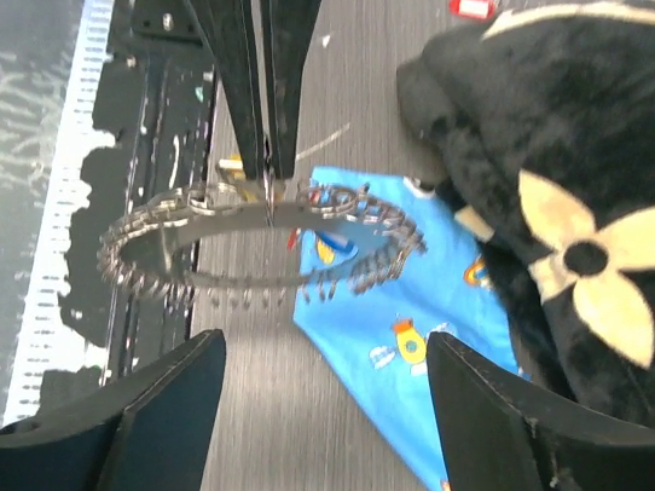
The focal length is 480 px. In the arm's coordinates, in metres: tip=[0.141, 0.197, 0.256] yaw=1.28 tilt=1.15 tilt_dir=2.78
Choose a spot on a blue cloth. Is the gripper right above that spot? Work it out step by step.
Blue cloth: pixel (371, 334)
Spot straight below the gripper: (284, 389)
Gap right in the image ≈ 0.068 m
Gap up in the image ≈ 0.043 m
Image right, in the arm's axes = (cos(yaw), sin(yaw)) = (cos(1.28), sin(1.28)) = (0.287, 0.958)
Image up, in the arm's axes = (-sin(yaw), cos(yaw)) = (-0.958, 0.287)
Move = gap right × image right + gap up × image up = 0.068 × (0.287, 0.958) + 0.043 × (-0.958, 0.287) = (-0.022, 0.077) m
Target = tip + move = (0.141, 0.197) + (-0.022, 0.077) = (0.119, 0.274) m
Distance to move = √((-0.022)² + 0.077²) = 0.080 m
Lined up (within 0.02 m)? 0.080 ≥ 0.02, so no
